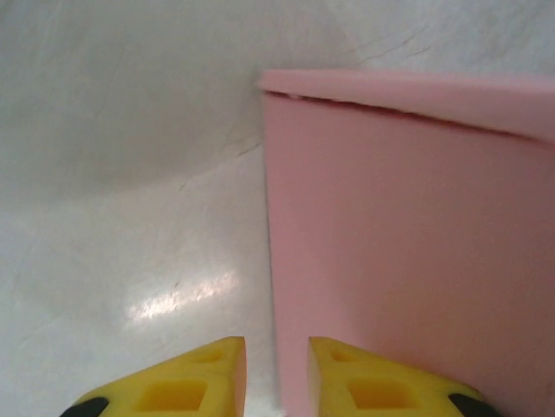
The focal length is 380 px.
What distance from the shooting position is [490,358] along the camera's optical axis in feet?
0.218

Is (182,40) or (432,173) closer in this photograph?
(432,173)

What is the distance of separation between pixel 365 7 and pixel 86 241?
0.122 metres

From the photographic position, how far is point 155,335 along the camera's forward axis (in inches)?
5.68

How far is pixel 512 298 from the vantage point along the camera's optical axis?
0.062 m

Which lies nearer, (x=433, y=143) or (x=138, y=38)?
(x=433, y=143)

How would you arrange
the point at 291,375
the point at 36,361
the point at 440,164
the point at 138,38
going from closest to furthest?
the point at 440,164 → the point at 138,38 → the point at 36,361 → the point at 291,375

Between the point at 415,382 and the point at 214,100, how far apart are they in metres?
0.097

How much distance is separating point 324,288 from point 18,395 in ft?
0.387

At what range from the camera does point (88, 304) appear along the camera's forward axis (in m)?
0.131

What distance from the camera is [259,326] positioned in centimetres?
16.0

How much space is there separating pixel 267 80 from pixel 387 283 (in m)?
0.073

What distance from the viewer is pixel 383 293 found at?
93 mm

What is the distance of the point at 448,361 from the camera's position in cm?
7.5

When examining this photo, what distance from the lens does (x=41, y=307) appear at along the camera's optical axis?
0.126 m

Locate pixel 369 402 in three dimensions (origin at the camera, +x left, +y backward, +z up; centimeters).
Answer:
(-1.8, -7.1, -3.7)

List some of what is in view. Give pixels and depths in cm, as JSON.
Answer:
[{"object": "upright pink wall", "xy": [423, 252], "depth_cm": 7.9}]

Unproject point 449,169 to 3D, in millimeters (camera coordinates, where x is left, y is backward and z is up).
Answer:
(-32, -71, 7)
